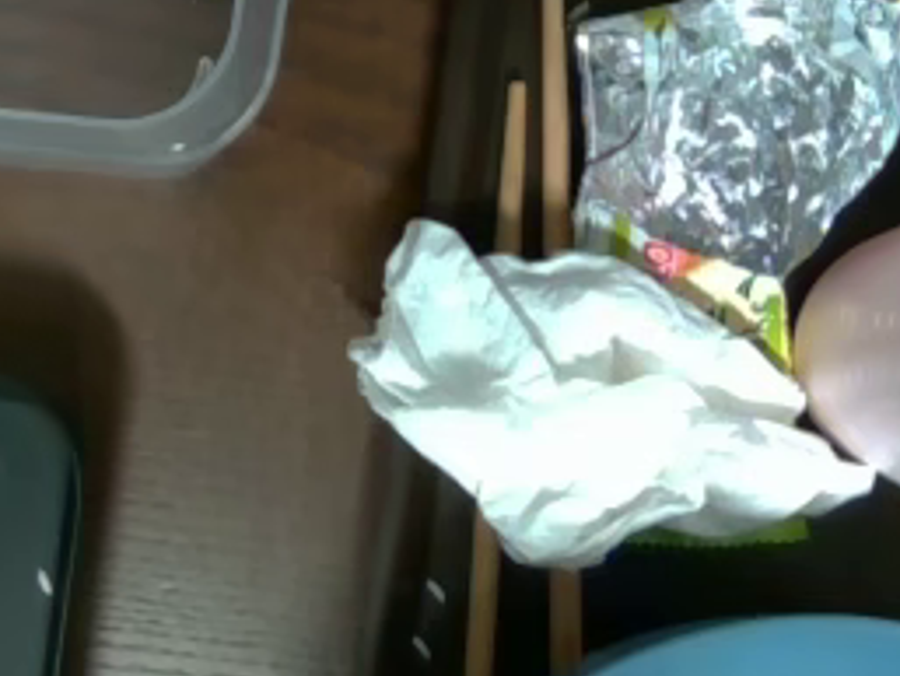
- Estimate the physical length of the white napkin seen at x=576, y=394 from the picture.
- roughly 100 mm
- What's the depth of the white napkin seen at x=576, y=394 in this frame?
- roughly 246 mm
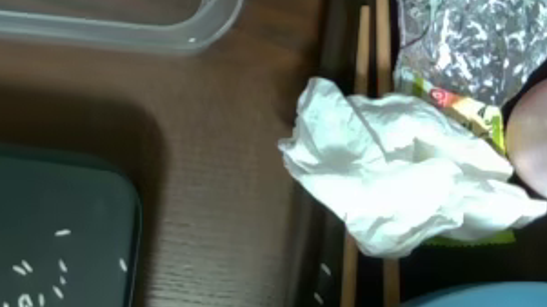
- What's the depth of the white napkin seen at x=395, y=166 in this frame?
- roughly 245 mm
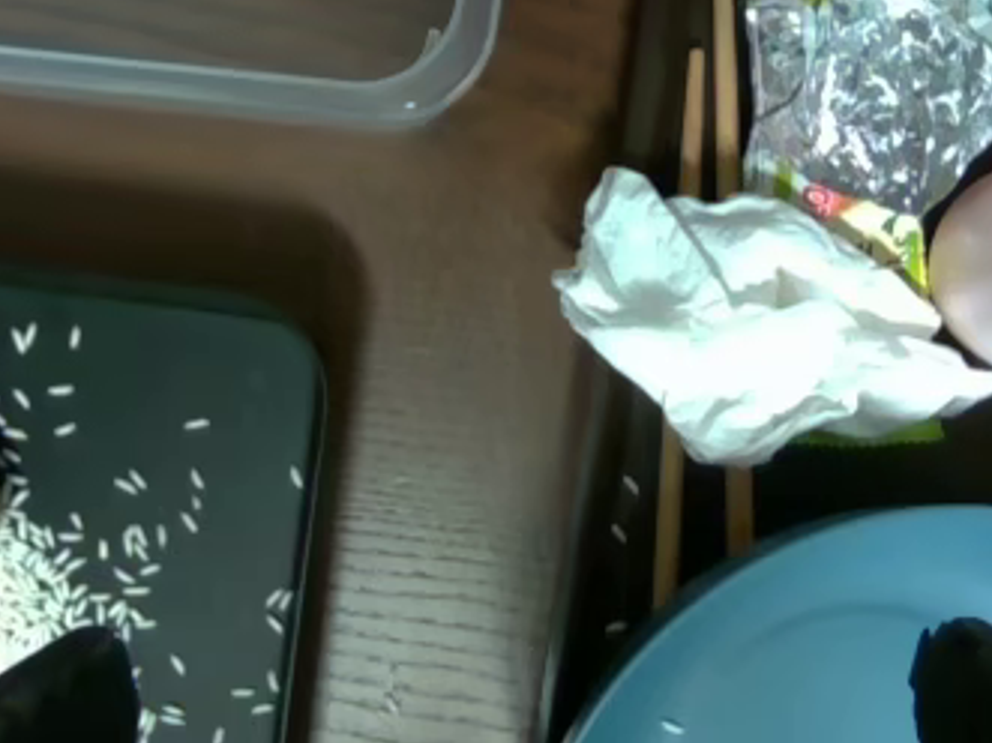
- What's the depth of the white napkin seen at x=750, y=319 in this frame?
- roughly 245 mm
